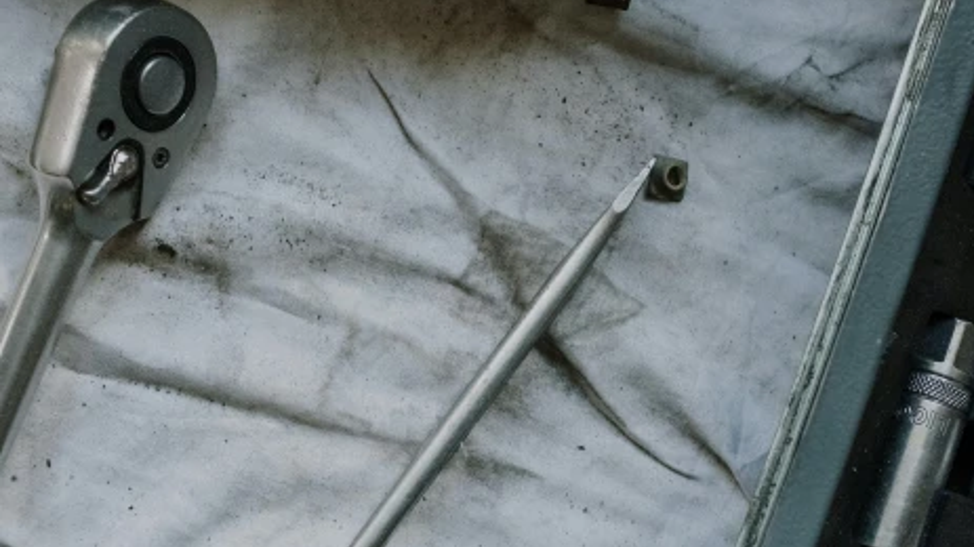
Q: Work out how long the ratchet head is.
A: Approx. 58 mm
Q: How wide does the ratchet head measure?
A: Approx. 37 mm
